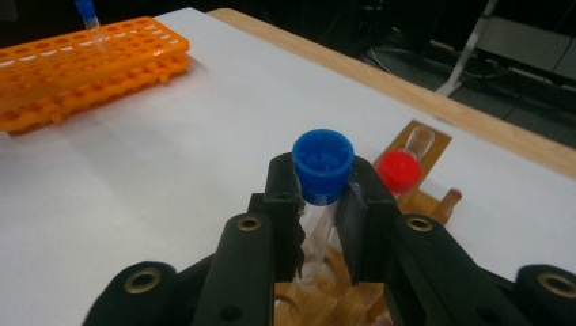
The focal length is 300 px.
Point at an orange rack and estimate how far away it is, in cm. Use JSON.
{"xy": [63, 78], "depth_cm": 33.4}
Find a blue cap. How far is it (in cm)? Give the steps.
Pixel: (322, 151)
Endpoints: (323, 129), (323, 204)
Span in the image = 204 − 129 = 75 px
True span ≈ 2.2 cm
Depth = focal length × true span / span in the image = 300 × 2.2 / 75 = 8.8 cm
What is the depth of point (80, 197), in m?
0.280
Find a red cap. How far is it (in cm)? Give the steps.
Pixel: (398, 171)
Endpoints: (383, 155), (413, 185)
Span in the image = √((413 − 383)² + (185 − 155)²) = 42 px
True span ≈ 2.0 cm
Depth = focal length × true span / span in the image = 300 × 2.0 / 42 = 14.3 cm
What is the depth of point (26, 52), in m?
0.368
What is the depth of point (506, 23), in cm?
133.8
